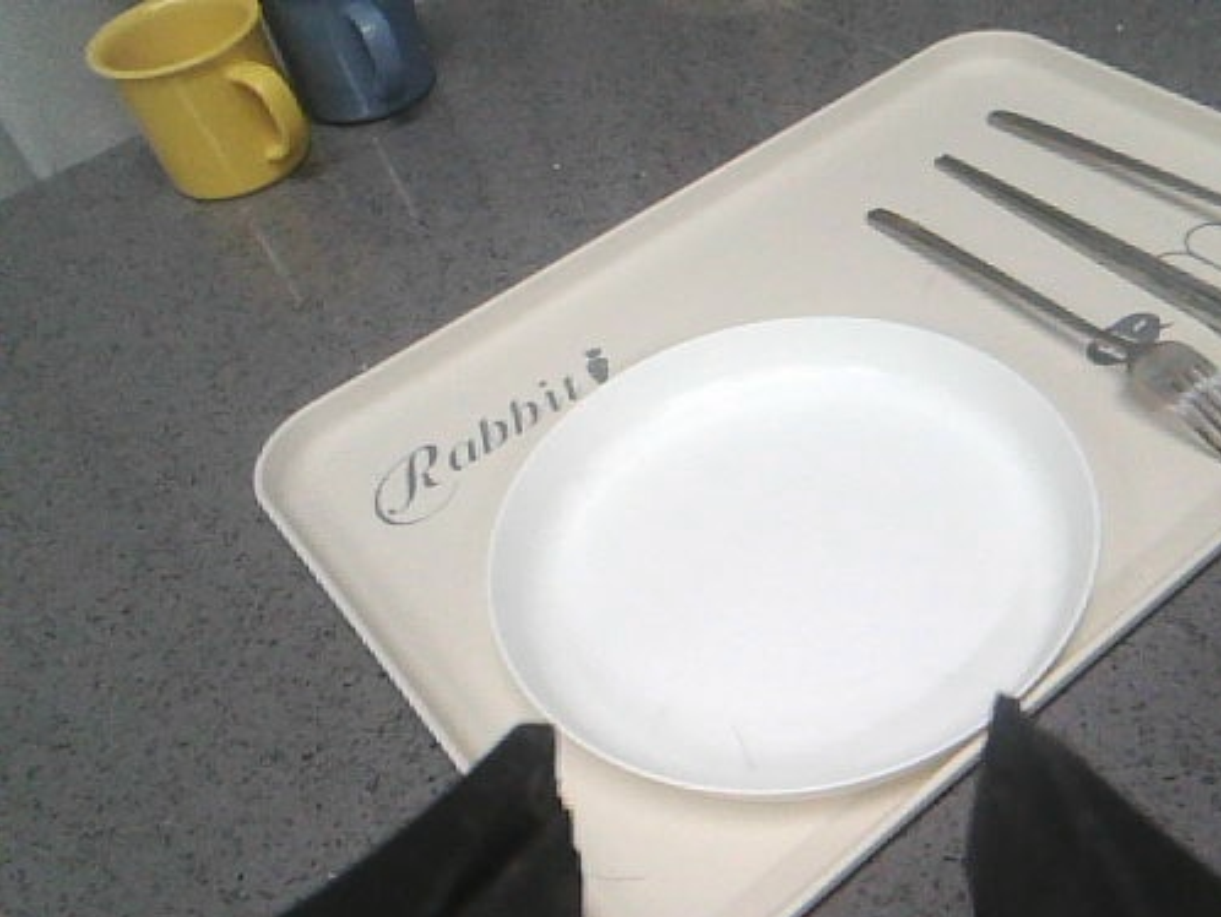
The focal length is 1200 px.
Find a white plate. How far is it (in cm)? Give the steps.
Pixel: (778, 562)
Edges: (491, 557), (1097, 557)
Span in pixels = 1097 − 491 = 606 px
Real span ≈ 18.2 cm
Distance = focal length × real span / span in pixels = 1200 × 18.2 / 606 = 36.0 cm
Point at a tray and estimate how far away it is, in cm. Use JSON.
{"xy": [386, 476], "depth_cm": 42.5}
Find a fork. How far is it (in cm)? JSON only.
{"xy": [1170, 373], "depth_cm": 38.4}
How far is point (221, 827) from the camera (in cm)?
34.5
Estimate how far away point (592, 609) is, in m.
0.37
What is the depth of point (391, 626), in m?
0.38
